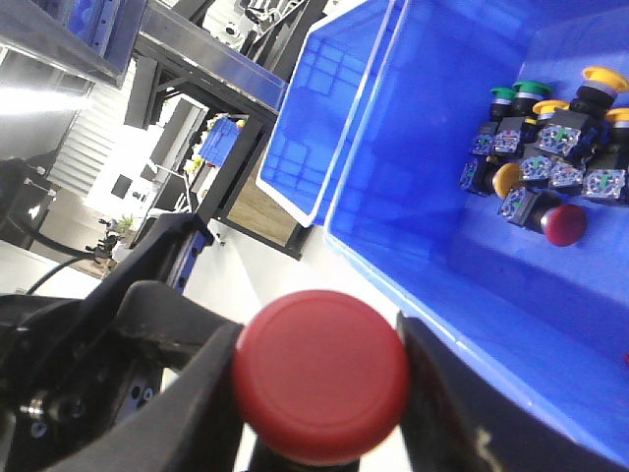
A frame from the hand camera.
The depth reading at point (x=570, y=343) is 38.6 cm.
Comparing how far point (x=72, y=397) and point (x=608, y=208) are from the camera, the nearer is point (x=72, y=397).
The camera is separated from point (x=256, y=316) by 10.0 cm.
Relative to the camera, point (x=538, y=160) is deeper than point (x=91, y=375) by 30.0 cm.
